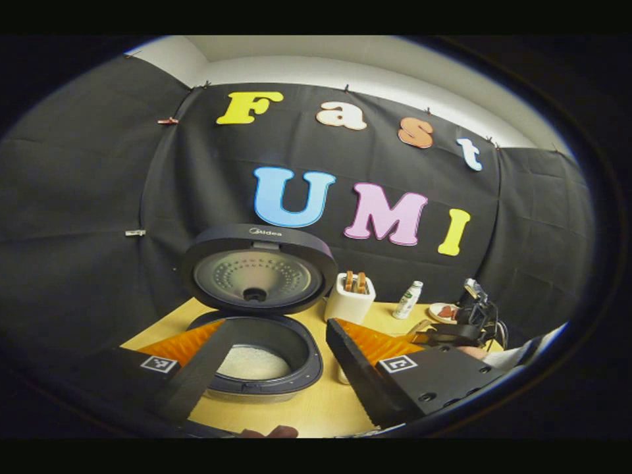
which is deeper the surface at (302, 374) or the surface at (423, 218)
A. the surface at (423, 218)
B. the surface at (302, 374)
A. the surface at (423, 218)
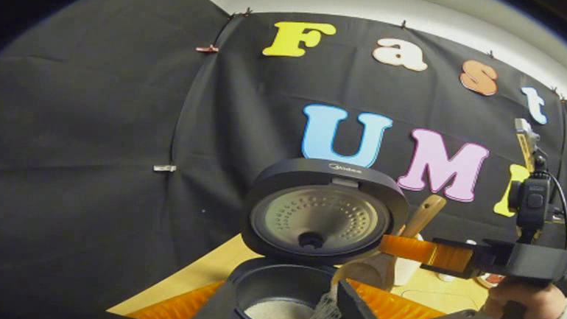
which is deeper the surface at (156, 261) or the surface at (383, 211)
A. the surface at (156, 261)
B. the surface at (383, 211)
A. the surface at (156, 261)
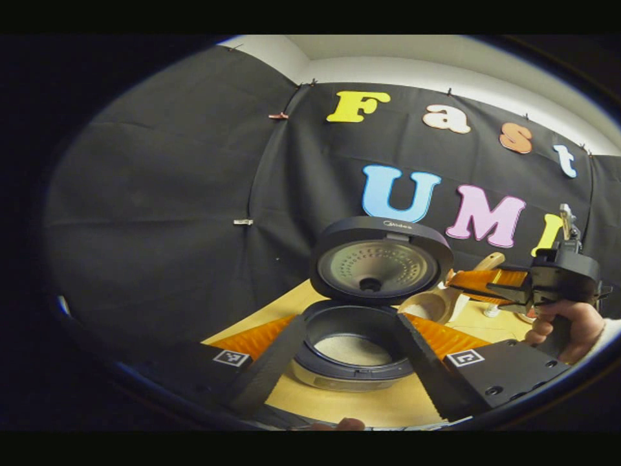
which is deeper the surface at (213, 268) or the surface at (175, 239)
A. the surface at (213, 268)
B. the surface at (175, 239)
A. the surface at (213, 268)
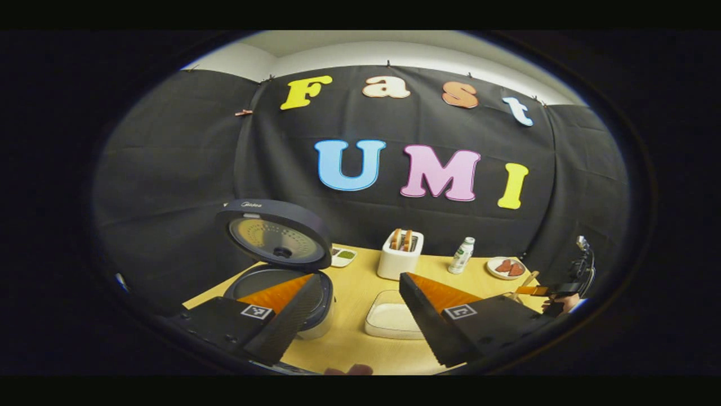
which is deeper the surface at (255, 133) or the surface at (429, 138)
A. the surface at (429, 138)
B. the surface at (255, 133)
B. the surface at (255, 133)
